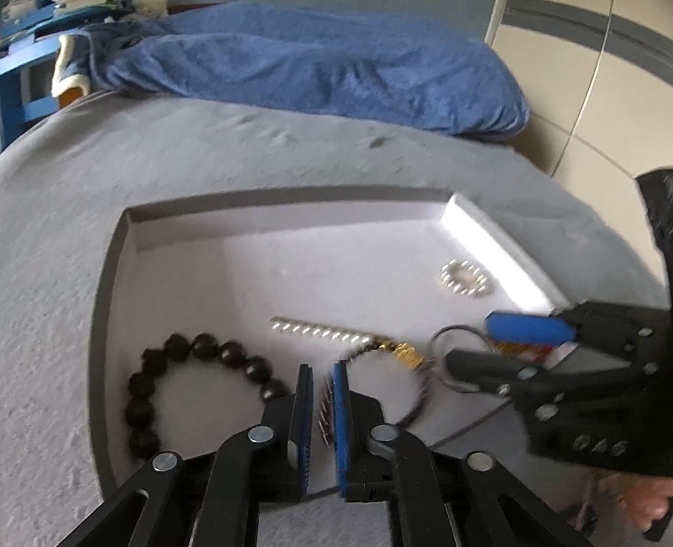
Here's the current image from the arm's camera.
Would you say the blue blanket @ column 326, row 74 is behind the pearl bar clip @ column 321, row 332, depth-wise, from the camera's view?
yes
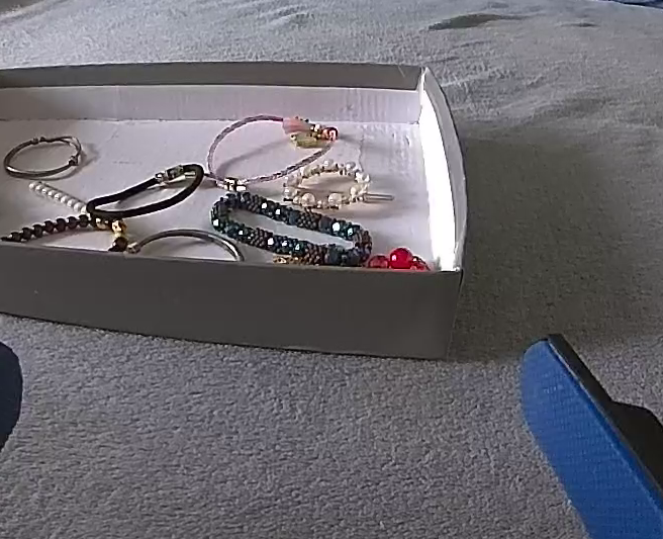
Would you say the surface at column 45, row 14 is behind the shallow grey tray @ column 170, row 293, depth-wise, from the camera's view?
yes
